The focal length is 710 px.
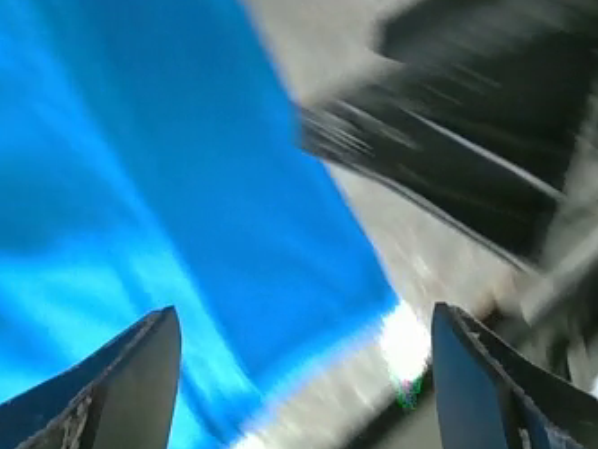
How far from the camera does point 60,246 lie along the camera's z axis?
0.24 meters

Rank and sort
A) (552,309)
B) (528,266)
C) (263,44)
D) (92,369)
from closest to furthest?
(92,369) < (528,266) < (263,44) < (552,309)

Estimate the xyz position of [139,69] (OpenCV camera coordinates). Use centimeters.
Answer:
(-5.7, -5.5, 25.3)

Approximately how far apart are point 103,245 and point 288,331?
0.09 metres

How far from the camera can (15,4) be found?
8.96 inches

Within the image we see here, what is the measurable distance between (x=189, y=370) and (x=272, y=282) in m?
0.05

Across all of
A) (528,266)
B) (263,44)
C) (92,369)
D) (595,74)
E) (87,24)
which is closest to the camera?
(92,369)

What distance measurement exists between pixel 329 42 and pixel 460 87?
13.9 centimetres

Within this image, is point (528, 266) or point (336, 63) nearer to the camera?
point (528, 266)

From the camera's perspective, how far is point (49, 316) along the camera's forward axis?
243 mm

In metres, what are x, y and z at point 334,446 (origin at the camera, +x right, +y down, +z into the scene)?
(0.017, 0.106, 0.334)

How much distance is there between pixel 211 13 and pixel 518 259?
0.15 meters

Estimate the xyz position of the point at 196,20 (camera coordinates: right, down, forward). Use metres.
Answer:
(-0.038, -0.075, 0.262)

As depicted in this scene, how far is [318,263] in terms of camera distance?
302mm

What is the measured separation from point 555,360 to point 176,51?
0.941 feet

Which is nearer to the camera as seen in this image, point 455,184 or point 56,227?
point 455,184

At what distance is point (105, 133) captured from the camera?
0.25 meters

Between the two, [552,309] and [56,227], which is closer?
[56,227]

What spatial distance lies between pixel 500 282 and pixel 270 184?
0.16m

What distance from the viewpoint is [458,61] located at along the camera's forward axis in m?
0.17

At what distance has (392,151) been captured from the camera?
0.19 meters

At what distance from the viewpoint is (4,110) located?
0.754 feet

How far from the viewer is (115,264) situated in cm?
25.5
